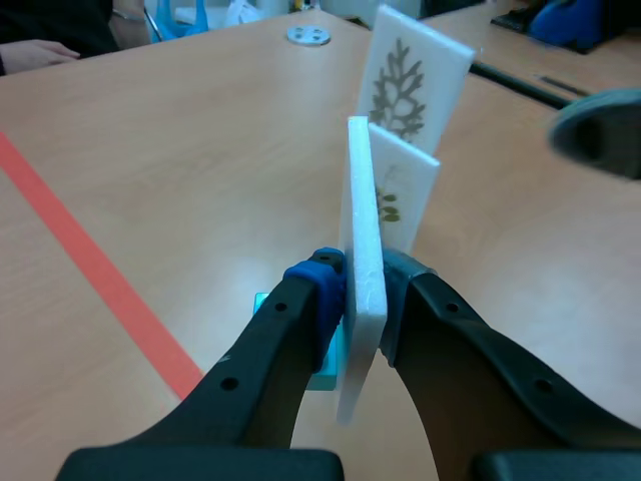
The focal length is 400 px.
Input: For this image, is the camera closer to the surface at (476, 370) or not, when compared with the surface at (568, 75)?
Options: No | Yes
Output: Yes
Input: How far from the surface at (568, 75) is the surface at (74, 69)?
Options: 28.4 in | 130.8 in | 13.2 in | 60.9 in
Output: 28.4 in
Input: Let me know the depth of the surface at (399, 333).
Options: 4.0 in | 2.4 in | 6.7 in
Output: 4.0 in
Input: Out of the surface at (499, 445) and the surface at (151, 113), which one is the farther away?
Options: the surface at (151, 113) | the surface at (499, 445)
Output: the surface at (151, 113)
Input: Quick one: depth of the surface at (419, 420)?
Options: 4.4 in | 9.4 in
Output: 9.4 in
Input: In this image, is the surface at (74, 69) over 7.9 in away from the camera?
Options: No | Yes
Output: Yes
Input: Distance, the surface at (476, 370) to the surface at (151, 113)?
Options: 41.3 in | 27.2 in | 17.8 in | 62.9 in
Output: 17.8 in
